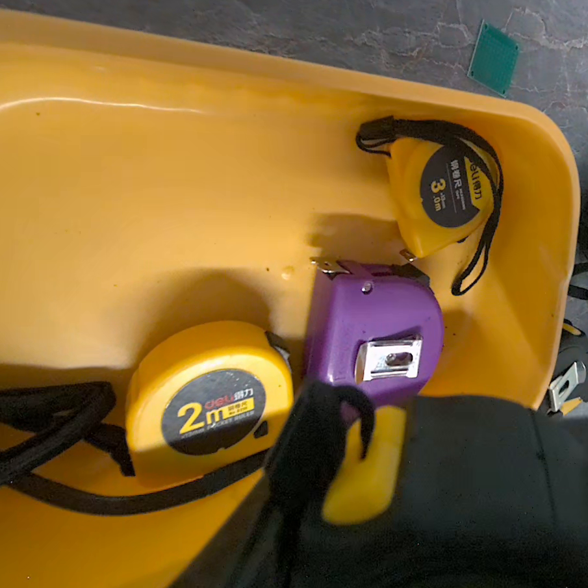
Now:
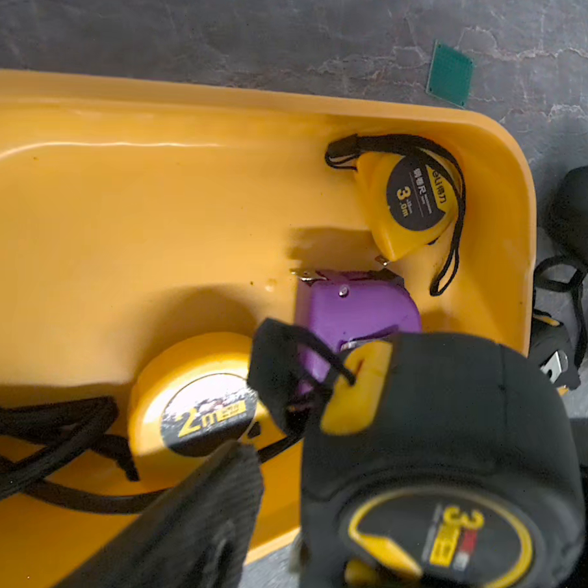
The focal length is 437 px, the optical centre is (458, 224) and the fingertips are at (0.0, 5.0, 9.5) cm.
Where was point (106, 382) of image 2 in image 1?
[103, 366]
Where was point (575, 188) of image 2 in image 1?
out of view
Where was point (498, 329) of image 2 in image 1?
[524, 336]
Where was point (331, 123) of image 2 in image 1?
[367, 102]
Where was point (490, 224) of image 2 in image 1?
[525, 226]
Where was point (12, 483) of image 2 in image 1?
out of view
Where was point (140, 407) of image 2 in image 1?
[141, 399]
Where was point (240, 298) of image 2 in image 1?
[254, 285]
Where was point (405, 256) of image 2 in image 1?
[432, 253]
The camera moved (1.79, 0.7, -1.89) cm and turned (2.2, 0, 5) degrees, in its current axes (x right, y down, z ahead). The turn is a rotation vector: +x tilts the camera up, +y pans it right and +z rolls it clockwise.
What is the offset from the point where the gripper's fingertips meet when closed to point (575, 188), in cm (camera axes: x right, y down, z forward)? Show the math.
In image 1: out of view, so can't triangulate
Estimated depth: about 31.8 cm
Right of the camera = (x - centre x) * depth / focal length = (575 - 458) * 31.8 / 437 = 8.5 cm
Down from the camera = (y - centre y) * depth / focal length = (188 - 224) * 31.8 / 437 = -2.6 cm
Offset = (right, down, depth) - fingertips = (8.5, -2.6, 31.8) - (0.0, 5.0, 9.5) = (8.5, -7.6, 22.3) cm
Between the fingers? no
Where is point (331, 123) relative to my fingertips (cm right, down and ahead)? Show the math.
In image 1: (367, 102)
Lens distortion: small
Without the rotation = (367, 102) rotated by (-2.2, 0, -5) degrees = (358, 128)
Disparity in x = 358 - 331 = 27 px
Pixels from centre = 358 - 458 = -100 px
Depth = (focal length * move right - pixels from centre * move ahead) / disparity = (437 * 1.79 - (-100) * (-1.89)) / 27 = (782.23 - 189) / 27 = 593.23 / 27 = 22.0 cm
Right of the camera: about -6.4 cm
Down from the camera: about -4.8 cm
Offset = (right, down, depth) - fingertips = (-6.4, -4.8, 22.0) - (0.0, 5.0, 9.5) = (-6.4, -9.8, 12.5) cm
Between the fingers? no
